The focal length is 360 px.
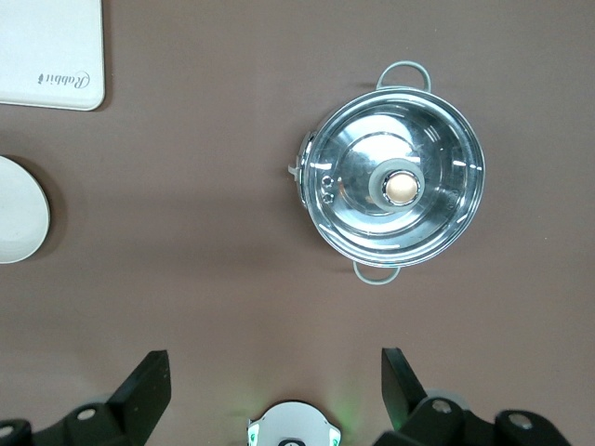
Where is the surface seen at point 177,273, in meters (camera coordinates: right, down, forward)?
(-0.228, 0.091, 0.667)

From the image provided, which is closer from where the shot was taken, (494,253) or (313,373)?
(494,253)

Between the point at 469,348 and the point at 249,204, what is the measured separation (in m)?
0.489

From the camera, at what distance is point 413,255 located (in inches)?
20.69

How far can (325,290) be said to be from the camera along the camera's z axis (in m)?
0.660

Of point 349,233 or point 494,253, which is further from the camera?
point 494,253

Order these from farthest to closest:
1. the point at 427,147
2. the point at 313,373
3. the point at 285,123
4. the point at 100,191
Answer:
the point at 313,373, the point at 100,191, the point at 285,123, the point at 427,147

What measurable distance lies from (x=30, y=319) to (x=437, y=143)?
818 millimetres

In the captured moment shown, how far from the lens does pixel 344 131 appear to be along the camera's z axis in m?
0.538

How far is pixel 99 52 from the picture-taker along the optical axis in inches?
22.95

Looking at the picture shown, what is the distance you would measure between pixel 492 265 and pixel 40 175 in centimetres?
82.1

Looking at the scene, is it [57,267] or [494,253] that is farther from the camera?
[57,267]

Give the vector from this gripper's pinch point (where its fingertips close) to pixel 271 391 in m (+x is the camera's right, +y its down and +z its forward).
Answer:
(-0.045, 0.274, 0.550)

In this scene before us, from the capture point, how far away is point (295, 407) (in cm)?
70.2

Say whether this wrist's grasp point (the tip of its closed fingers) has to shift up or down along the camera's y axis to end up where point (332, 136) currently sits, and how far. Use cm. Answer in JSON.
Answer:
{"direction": "up", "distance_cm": 19.0}

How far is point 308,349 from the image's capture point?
689mm

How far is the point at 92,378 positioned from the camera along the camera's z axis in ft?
2.392

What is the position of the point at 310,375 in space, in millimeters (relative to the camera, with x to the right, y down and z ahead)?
(22, 296, 702)

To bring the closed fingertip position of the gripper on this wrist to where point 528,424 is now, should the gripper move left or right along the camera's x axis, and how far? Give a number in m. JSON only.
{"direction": "right", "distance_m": 0.070}

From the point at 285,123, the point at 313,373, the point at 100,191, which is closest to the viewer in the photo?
the point at 285,123

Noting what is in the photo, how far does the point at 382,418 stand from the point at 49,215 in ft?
2.449

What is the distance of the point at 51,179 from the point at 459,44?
72.7 centimetres

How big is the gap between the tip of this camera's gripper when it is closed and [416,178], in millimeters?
333

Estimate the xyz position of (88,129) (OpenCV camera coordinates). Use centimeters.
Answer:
(-36.4, -16.4, 61.5)

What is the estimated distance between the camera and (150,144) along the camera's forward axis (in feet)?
2.022

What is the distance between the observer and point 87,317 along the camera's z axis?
0.698 metres

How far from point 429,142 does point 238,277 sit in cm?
39.9
